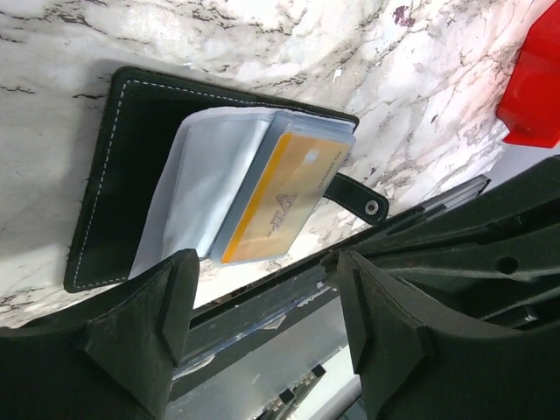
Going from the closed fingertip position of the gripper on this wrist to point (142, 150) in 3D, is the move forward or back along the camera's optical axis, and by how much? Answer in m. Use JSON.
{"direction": "back", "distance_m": 0.026}

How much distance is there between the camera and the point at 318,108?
0.19 meters

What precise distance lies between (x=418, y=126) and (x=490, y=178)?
53.7 centimetres

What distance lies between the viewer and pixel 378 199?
0.685ft

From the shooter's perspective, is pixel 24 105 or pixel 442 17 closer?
pixel 24 105

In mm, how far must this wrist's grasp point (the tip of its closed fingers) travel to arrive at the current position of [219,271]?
97

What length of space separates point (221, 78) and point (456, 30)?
0.19 meters

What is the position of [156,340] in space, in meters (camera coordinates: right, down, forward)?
(-0.038, 0.038, 0.103)

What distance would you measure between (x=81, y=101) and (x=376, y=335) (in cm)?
11.4

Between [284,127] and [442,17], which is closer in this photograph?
[284,127]

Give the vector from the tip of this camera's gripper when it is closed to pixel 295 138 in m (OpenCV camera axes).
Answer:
(0.013, -0.055, 0.013)

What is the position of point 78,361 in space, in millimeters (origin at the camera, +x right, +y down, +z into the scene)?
(-39, 28, 64)

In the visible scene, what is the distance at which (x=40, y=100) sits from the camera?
9.9 centimetres

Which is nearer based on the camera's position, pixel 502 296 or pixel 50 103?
pixel 50 103

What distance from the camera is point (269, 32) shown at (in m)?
0.14

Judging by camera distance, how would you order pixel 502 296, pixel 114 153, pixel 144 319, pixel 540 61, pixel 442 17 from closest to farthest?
pixel 144 319, pixel 114 153, pixel 502 296, pixel 442 17, pixel 540 61

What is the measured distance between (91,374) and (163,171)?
83 mm

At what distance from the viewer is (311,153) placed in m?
0.18

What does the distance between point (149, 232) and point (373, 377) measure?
0.11 metres

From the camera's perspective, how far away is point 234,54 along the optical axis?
0.13 meters

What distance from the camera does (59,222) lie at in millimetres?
130

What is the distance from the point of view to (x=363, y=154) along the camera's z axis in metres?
0.26

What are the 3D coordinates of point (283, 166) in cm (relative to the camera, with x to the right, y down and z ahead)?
(0.0, -2.4, 17.0)

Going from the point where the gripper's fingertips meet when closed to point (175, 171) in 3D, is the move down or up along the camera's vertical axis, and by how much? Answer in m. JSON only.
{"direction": "up", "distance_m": 0.036}

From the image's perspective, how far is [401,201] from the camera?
417 mm

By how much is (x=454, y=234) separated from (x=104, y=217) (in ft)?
0.51

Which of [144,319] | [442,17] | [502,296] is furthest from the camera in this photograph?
[442,17]
